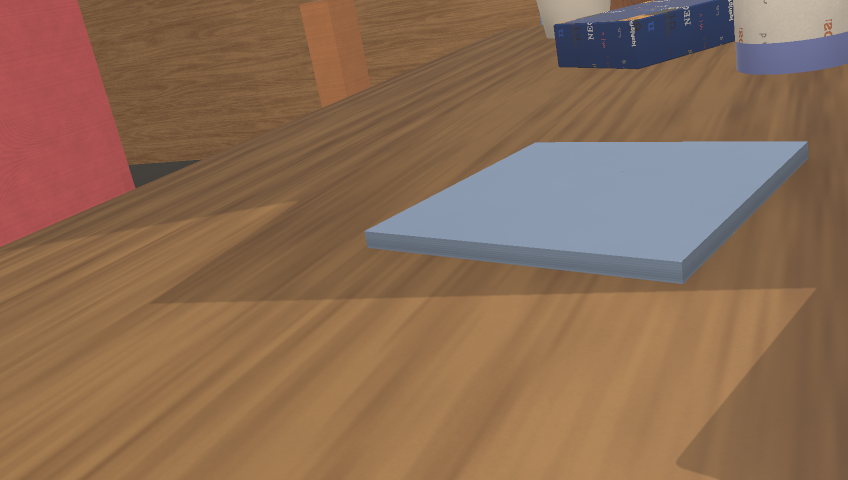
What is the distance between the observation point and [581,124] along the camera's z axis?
1.167ft

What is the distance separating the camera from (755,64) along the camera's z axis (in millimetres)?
389

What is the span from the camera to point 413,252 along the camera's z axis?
0.769 ft

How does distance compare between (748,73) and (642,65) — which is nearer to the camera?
(748,73)

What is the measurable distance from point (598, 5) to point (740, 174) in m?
0.480

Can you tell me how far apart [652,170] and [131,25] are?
5.232 metres

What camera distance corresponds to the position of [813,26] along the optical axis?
0.368 meters

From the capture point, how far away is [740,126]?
30.3cm

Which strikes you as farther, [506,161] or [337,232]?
[506,161]

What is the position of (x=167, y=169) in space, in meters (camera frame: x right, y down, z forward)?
(-1.617, -0.444, 4.989)

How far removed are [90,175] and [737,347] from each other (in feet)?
10.597

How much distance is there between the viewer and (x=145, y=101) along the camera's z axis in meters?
5.129

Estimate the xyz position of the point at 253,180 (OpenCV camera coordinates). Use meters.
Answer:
(-0.079, -0.028, 0.369)

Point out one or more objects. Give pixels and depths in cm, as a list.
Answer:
- tile (599, 206): 22.7 cm

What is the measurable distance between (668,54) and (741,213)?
292 millimetres

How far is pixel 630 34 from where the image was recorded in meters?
0.462

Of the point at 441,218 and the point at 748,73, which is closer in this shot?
the point at 441,218

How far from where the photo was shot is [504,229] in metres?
0.223
